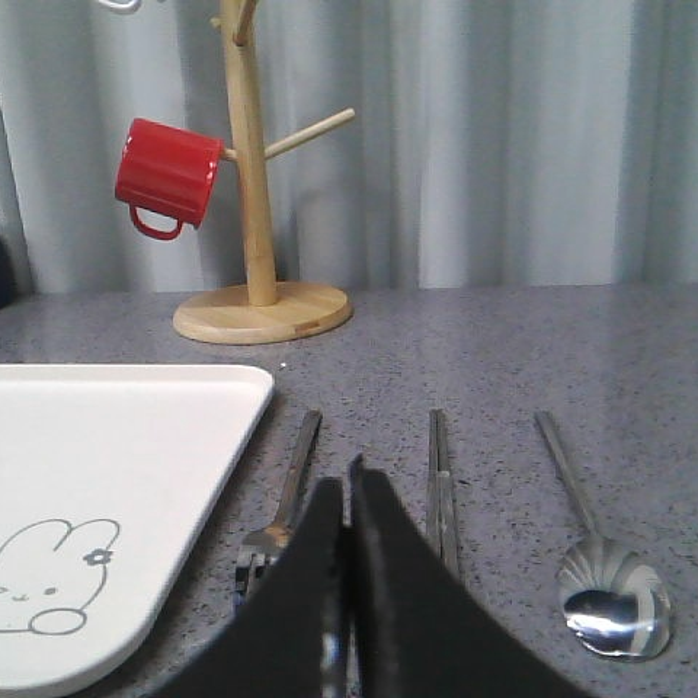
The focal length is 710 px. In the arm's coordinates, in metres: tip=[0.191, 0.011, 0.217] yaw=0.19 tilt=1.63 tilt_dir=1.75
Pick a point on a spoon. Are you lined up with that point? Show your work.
Spoon: pixel (615, 604)
Going straight down, the gripper lands: below the picture
Gap right in the picture ≈ 0.085 m
Gap up in the picture ≈ 0.107 m
Picture right, in the arm's axes = (cos(yaw), sin(yaw)) = (cos(0.19), sin(0.19)) = (0.982, 0.189)
Picture up, in the arm's axes = (-sin(yaw), cos(yaw)) = (-0.189, 0.982)
Move = gap right * picture right + gap up * picture up = 0.085 * (0.982, 0.189) + 0.107 * (-0.189, 0.982) = (0.063, 0.121) m
Target = tip + move = (0.191, 0.011) + (0.063, 0.121) = (0.254, 0.132) m
Distance to move = sqrt(0.063^2 + 0.121^2) = 0.136 m
Lined up (within 0.02 m)? 0.136 >= 0.02, so no
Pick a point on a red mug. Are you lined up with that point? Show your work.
Red mug: pixel (166, 170)
Going straight down, the gripper lands: below the picture
Gap right in the picture ≈ -0.127 m
Gap up in the picture ≈ 0.429 m
Picture right, in the arm's axes = (cos(yaw), sin(yaw)) = (cos(0.19), sin(0.19)) = (0.982, 0.189)
Picture up, in the arm's axes = (-sin(yaw), cos(yaw)) = (-0.189, 0.982)
Move = gap right * picture right + gap up * picture up = -0.127 * (0.982, 0.189) + 0.429 * (-0.189, 0.982) = (-0.206, 0.397) m
Target = tip + move = (0.191, 0.011) + (-0.206, 0.397) = (-0.015, 0.408) m
Distance to move = sqrt((-0.206)^2 + 0.397^2) = 0.447 m
Lined up (within 0.02 m)? 0.447 >= 0.02, so no
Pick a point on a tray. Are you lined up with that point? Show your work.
Tray: pixel (47, 493)
Going straight down, the gripper lands: below the picture
Gap right in the picture ≈ -0.151 m
Gap up in the picture ≈ 0.206 m
Picture right, in the arm's axes = (cos(yaw), sin(yaw)) = (cos(0.19), sin(0.19)) = (0.982, 0.189)
Picture up, in the arm's axes = (-sin(yaw), cos(yaw)) = (-0.189, 0.982)
Move = gap right * picture right + gap up * picture up = -0.151 * (0.982, 0.189) + 0.206 * (-0.189, 0.982) = (-0.187, 0.174) m
Target = tip + move = (0.191, 0.011) + (-0.187, 0.174) = (0.004, 0.185) m
Distance to move = sqrt((-0.187)^2 + 0.174^2) = 0.255 m
Lined up (within 0.02 m)? 0.255 >= 0.02, so no
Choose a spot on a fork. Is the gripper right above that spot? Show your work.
Fork: pixel (261, 546)
Going straight down, the gripper lands: below the picture
Gap right in the picture ≈ -0.038 m
Gap up in the picture ≈ 0.129 m
Picture right, in the arm's axes = (cos(yaw), sin(yaw)) = (cos(0.19), sin(0.19)) = (0.982, 0.189)
Picture up, in the arm's axes = (-sin(yaw), cos(yaw)) = (-0.189, 0.982)
Move = gap right * picture right + gap up * picture up = -0.038 * (0.982, 0.189) + 0.129 * (-0.189, 0.982) = (-0.062, 0.119) m
Target = tip + move = (0.191, 0.011) + (-0.062, 0.119) = (0.129, 0.130) m
Distance to move = sqrt((-0.062)^2 + 0.119^2) = 0.134 m
Lined up (within 0.02 m)? 0.134 >= 0.02, so no
